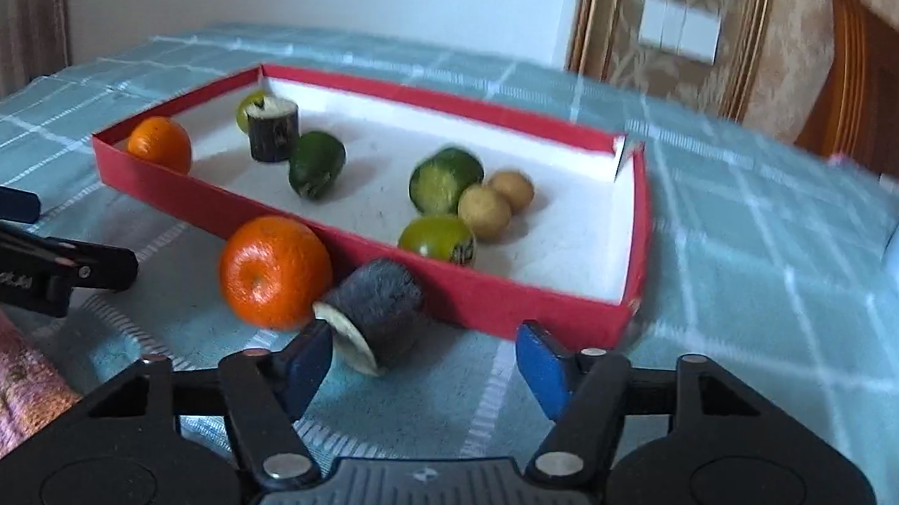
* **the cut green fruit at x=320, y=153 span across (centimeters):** 3
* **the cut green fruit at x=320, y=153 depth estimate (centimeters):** 25
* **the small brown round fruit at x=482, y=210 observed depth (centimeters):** 23
